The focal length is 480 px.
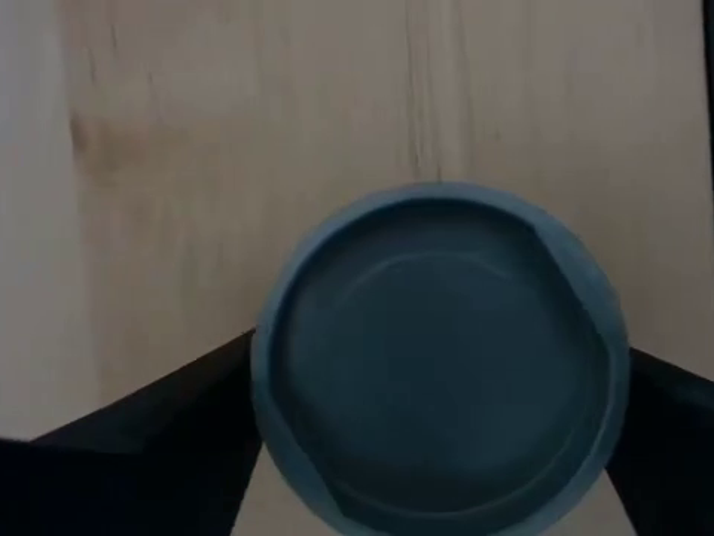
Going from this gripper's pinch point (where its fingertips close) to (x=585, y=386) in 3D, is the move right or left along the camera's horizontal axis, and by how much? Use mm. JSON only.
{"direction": "right", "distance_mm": 23}

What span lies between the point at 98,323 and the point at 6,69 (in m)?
0.065

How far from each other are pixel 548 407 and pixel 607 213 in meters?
0.053

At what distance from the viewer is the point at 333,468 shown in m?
0.088

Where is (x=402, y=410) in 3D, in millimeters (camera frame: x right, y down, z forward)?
(8, 26, 88)

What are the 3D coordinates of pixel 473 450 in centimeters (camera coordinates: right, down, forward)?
(2.2, 3.4, 8.7)

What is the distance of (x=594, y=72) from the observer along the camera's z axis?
110 millimetres

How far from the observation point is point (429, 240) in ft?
0.279

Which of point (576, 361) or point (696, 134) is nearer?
point (576, 361)

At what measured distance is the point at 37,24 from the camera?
0.121 meters

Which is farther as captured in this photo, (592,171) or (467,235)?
(592,171)

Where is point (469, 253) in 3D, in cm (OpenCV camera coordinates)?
(2.0, -0.2, 8.5)

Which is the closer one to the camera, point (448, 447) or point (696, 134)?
point (448, 447)

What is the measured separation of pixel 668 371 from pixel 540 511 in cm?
3.3

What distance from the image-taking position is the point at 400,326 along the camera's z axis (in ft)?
0.287

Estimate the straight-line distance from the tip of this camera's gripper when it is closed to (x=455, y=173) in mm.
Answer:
43

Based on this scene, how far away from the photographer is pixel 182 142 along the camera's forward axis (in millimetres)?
119

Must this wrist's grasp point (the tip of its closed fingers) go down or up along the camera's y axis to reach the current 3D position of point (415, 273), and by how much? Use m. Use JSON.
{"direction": "up", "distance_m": 0.019}

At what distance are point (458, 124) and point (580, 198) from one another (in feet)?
0.112

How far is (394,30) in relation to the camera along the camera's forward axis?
0.114 metres

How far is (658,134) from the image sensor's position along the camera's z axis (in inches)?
4.29

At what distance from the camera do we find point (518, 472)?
86mm

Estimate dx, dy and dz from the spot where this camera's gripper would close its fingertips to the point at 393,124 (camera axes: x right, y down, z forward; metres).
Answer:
(-0.009, -0.054, 0.006)

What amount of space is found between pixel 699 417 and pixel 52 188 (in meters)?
0.142

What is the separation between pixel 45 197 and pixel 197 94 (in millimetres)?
45
